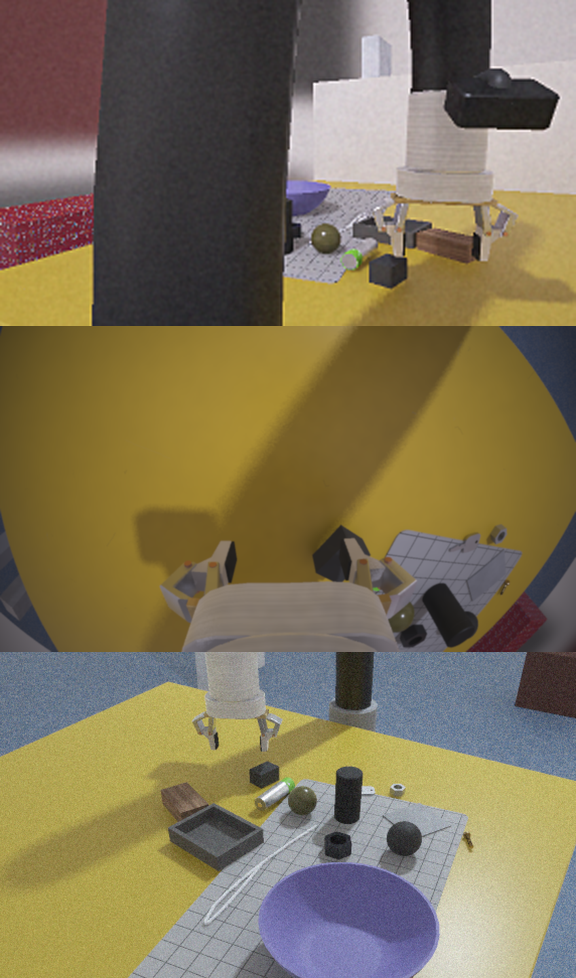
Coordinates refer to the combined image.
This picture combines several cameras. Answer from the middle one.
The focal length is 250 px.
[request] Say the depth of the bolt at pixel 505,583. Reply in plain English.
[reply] The estimated depth of the bolt at pixel 505,583 from the camera is 25.3 centimeters.
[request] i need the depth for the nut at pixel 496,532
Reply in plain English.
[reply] The nut at pixel 496,532 sits 20.7 centimeters from the camera.
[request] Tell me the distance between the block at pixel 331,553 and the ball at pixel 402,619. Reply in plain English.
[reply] In the real scene, the block at pixel 331,553 and the ball at pixel 402,619 are separated by 11.0 centimeters, point to point.
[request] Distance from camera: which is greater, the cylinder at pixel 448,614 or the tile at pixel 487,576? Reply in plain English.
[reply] Comparing the cylinder at pixel 448,614 with the tile at pixel 487,576, the object at greater depth is the tile.
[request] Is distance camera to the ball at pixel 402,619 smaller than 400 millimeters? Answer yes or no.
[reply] Yes
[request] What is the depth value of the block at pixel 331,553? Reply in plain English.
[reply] The camera sees the block at pixel 331,553 at a depth of 18.5 centimeters.
